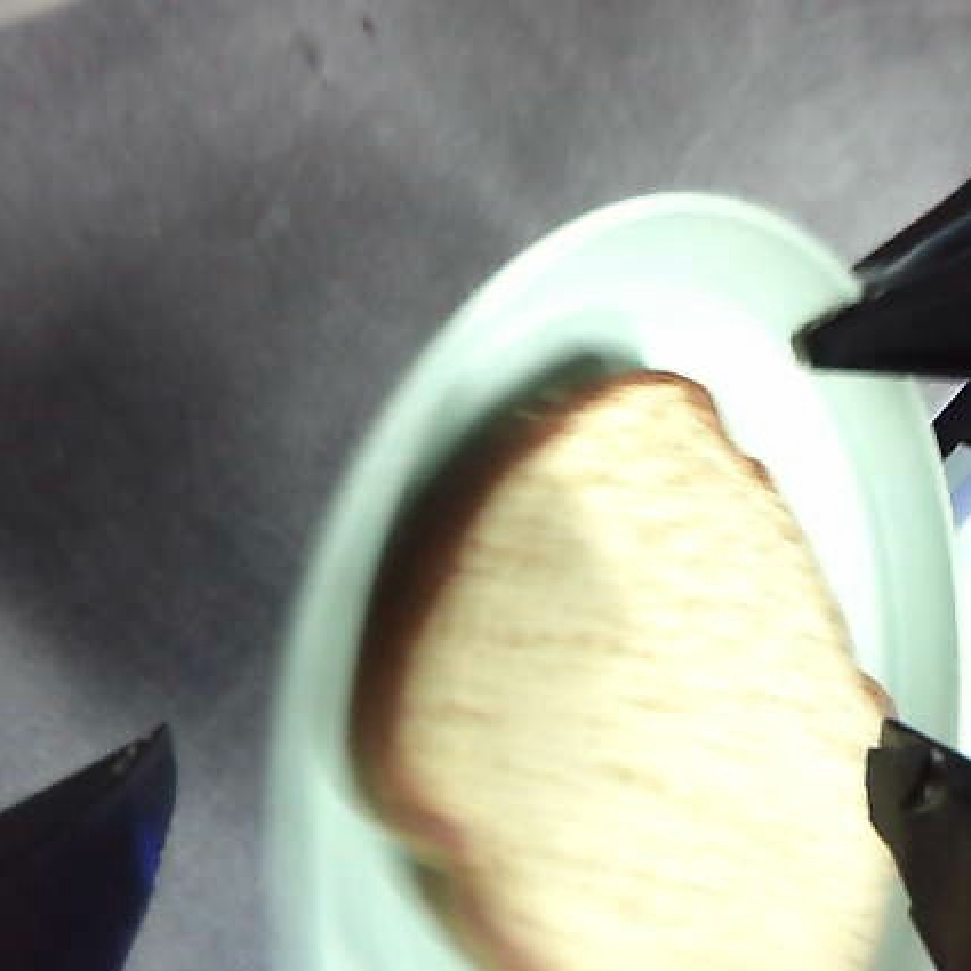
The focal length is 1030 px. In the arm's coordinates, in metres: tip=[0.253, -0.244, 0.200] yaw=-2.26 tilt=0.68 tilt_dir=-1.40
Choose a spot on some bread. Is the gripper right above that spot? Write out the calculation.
Bread: at (618, 713)
Where the gripper would land: (463, 752)
Error right in the picture ≈ 0.027 m
Error up in the picture ≈ 0.005 m
Picture right, in the arm's axes = (cos(yaw), sin(yaw)) = (cos(-2.26), sin(-2.26)) = (-0.636, -0.772)
Picture up, in the arm's axes = (-sin(yaw), cos(yaw)) = (0.772, -0.636)
Move = error right × picture right + error up × picture up = 0.027 × (-0.636, -0.772) + 0.005 × (0.772, -0.636) = (-0.013, -0.024) m
Goal = tip + move = (0.253, -0.244) + (-0.013, -0.024) = (0.240, -0.268) m
Distance to move = √((-0.013)² + (-0.024)²) = 0.027 m
Lined up (within 0.02 m)? 0.027 ≥ 0.02, so no
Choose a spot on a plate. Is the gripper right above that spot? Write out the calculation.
Plate: at (684, 284)
Where the gripper would land: (463, 752)
Error right in the picture ≈ 0.049 m
Error up in the picture ≈ 0.083 m
Picture right, in the arm's axes = (cos(yaw), sin(yaw)) = (cos(-2.26), sin(-2.26)) = (-0.636, -0.772)
Picture up, in the arm's axes = (-sin(yaw), cos(yaw)) = (0.772, -0.636)
Move = error right × picture right + error up × picture up = 0.049 × (-0.636, -0.772) + 0.083 × (0.772, -0.636) = (0.033, -0.091) m
Goal = tip + move = (0.253, -0.244) + (0.033, -0.091) = (0.286, -0.335) m
Distance to move = √(0.033² + (-0.091)²) = 0.097 m
Lined up (within 0.02 m)? 0.097 ≥ 0.02, so no
